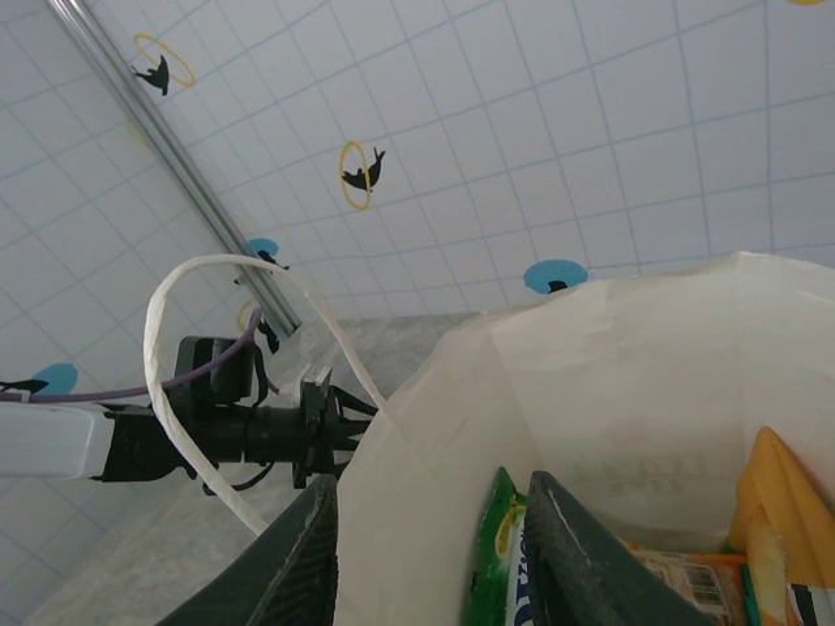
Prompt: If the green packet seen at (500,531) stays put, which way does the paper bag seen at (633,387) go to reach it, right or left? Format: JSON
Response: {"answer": "left"}

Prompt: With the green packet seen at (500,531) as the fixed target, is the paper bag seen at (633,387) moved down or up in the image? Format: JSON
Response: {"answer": "down"}

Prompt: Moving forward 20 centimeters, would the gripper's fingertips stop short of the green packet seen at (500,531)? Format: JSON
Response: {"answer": false}

